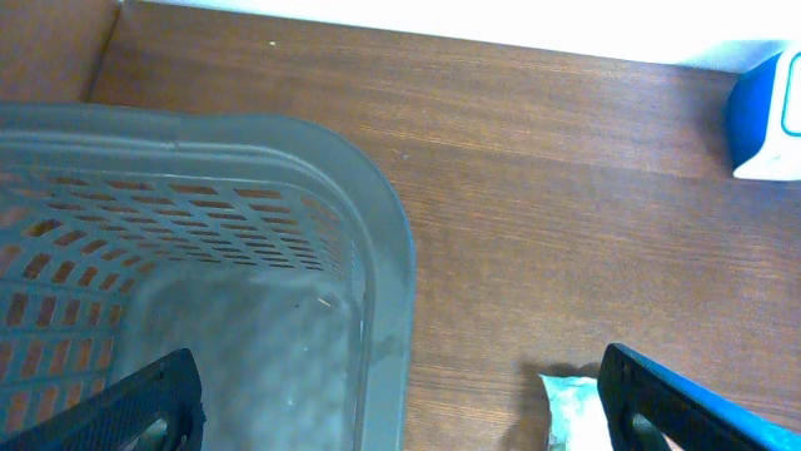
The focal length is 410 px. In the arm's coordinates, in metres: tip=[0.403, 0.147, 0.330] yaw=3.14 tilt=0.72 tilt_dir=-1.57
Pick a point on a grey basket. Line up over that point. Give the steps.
Grey basket: pixel (207, 236)
Spot straight below the gripper: (399, 358)
Error right in the image ≈ -0.153 m
Error up in the image ≈ 0.084 m
Image right, in the arm's axes = (cos(yaw), sin(yaw)) = (cos(3.14), sin(3.14)) = (-1.000, 0.002)
Image up, in the arm's axes = (-sin(yaw), cos(yaw)) = (-0.002, -1.000)
Move = error right × image right + error up × image up = -0.153 × (-1.000, 0.002) + 0.084 × (-0.002, -1.000) = (0.153, -0.084) m
New position = tip + move = (0.403, 0.147) + (0.153, -0.084) = (0.556, 0.063) m
Distance to move = √(0.153² + (-0.084)²) = 0.175 m
Already lined up (within 0.02 m)? 0.175 ≥ 0.02, so no
